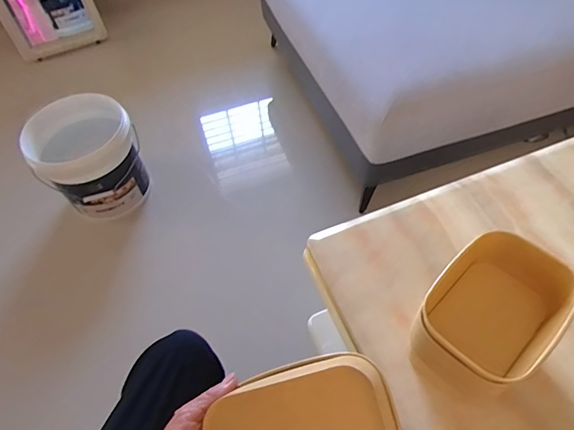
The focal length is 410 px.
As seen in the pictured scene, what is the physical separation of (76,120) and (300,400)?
110.3 cm

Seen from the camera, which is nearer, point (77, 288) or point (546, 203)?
point (546, 203)

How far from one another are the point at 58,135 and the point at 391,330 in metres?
1.078

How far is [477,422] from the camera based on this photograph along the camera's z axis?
0.491m

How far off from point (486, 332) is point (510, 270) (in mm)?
76

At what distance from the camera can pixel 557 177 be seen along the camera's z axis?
0.689m

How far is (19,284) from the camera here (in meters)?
1.288

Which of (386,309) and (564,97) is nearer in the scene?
(386,309)

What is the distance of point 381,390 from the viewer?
0.370 m

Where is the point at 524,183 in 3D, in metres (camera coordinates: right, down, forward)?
(0.396, -0.052, 0.687)

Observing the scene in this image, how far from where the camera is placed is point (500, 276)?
470 millimetres

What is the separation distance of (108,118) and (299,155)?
99.4cm

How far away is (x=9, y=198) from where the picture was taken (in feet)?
3.971

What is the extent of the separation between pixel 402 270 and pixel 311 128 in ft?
4.507

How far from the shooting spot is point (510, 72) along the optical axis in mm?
898

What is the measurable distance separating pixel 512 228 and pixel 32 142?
47.46 inches

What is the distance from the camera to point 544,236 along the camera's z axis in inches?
24.99

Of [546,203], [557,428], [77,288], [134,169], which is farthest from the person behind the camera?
[77,288]

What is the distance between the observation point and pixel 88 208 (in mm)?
1157

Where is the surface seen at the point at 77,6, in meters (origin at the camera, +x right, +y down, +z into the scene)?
(-1.062, -1.058, 2.089)

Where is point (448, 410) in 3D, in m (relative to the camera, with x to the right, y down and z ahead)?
(0.197, 0.239, 0.501)

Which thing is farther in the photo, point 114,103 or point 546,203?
point 114,103

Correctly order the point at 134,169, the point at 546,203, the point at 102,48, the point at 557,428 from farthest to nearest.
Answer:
the point at 102,48
the point at 134,169
the point at 546,203
the point at 557,428
